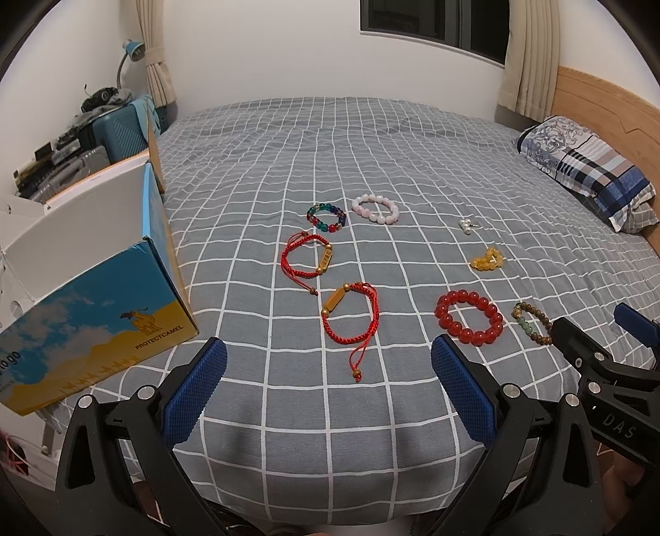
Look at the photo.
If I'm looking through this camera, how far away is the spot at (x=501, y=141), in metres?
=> about 0.820 m
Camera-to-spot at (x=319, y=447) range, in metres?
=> about 0.152 m
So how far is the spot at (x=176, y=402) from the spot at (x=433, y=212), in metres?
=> about 0.412 m
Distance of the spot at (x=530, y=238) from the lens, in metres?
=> about 0.344 m
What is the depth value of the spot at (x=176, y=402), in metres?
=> about 0.062 m
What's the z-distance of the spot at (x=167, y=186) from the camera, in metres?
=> about 0.475 m
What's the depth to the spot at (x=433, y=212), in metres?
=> about 0.382 m
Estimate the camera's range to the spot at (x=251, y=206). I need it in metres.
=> about 0.382 m
